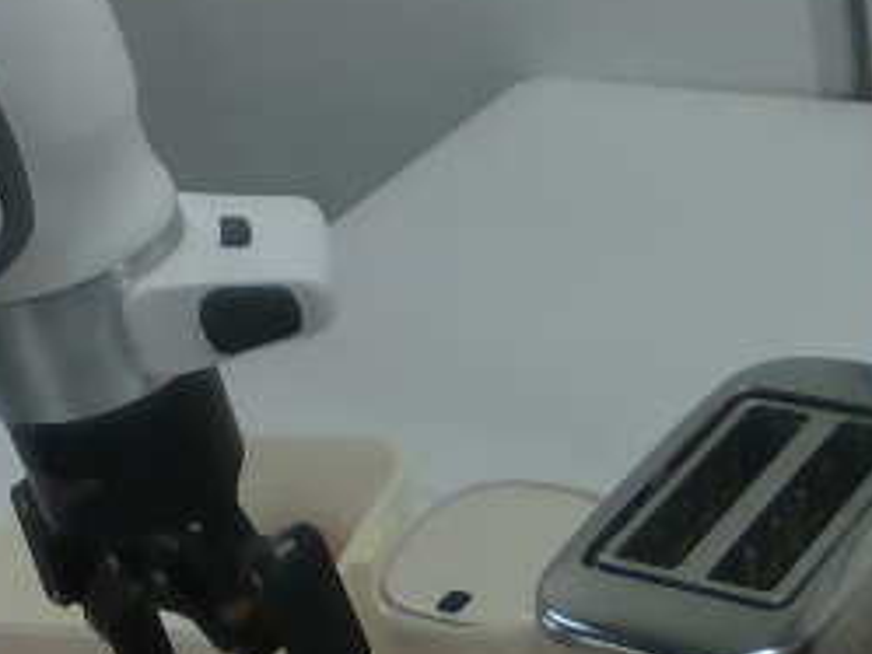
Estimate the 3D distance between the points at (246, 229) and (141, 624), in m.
0.20
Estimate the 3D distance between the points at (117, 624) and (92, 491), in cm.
12.1
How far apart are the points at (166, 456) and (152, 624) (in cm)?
14.0
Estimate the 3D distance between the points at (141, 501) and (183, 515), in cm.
1.6
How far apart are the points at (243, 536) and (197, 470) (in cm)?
3.3
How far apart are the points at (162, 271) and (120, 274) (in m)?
0.01
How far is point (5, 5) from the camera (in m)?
0.62
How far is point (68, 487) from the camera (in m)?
0.71
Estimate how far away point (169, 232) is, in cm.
68.3
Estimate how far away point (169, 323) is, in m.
0.68
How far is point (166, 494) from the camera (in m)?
0.72
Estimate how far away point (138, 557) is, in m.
0.77
